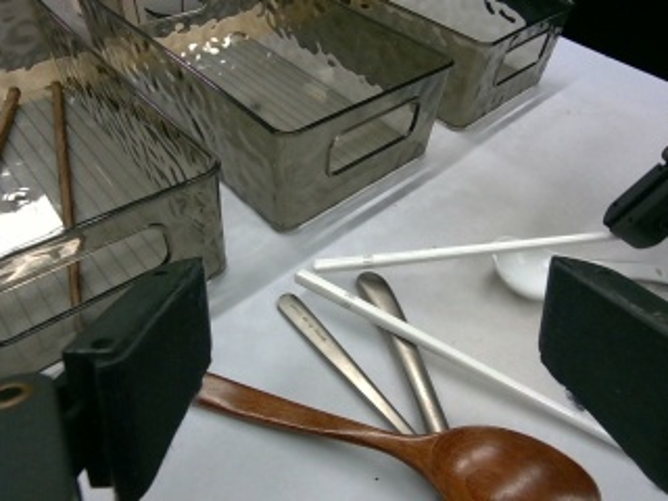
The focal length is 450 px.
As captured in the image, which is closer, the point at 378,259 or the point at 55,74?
the point at 378,259

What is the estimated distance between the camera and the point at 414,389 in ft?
0.733

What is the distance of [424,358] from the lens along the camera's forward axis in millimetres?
242

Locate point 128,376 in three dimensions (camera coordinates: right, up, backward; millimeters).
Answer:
(-29, -18, -63)

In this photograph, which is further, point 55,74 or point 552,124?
point 552,124

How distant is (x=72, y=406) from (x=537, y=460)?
184 millimetres

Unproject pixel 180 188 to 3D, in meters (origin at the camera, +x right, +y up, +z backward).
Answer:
(-0.068, 0.027, -0.202)

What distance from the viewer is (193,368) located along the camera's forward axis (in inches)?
3.42

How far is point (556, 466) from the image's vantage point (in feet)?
0.600

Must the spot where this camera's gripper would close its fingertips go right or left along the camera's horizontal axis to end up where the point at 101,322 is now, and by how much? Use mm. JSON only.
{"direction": "left", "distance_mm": 47}

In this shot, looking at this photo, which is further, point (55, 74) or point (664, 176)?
point (55, 74)

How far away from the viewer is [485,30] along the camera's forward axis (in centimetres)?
47.3

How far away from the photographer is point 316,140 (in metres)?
0.251

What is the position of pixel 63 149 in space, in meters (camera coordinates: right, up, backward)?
(-0.189, 0.071, -0.317)

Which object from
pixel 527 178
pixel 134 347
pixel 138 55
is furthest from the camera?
pixel 527 178

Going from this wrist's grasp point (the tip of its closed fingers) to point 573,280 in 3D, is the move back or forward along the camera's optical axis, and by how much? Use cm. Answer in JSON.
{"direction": "back", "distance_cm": 2.9}

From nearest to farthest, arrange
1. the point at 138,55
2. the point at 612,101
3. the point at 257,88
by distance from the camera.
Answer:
the point at 138,55 → the point at 257,88 → the point at 612,101

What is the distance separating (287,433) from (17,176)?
0.250 metres

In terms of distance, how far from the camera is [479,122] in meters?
0.401

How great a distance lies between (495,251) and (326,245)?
10.2 centimetres

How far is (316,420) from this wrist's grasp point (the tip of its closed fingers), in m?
0.114

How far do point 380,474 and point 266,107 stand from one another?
29.6cm

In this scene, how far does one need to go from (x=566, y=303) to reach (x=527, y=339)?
185 millimetres

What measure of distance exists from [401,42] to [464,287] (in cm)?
18.4

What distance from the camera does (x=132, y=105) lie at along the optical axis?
0.876ft

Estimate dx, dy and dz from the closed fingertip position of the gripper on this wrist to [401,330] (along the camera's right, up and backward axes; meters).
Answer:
(0.025, -0.035, -0.129)

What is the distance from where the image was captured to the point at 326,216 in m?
0.307
